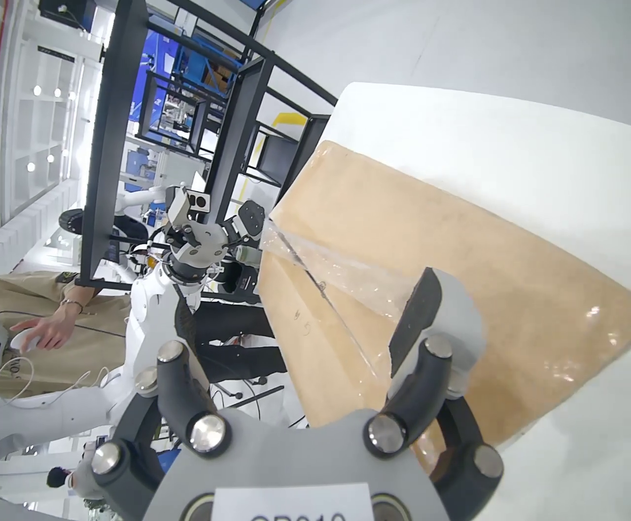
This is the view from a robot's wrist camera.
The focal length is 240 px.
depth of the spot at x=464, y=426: 6.8 cm
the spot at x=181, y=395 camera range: 6.5 cm
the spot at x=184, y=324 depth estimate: 9.6 cm
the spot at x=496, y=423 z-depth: 11.3 cm
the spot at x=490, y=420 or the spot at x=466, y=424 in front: the spot at x=466, y=424
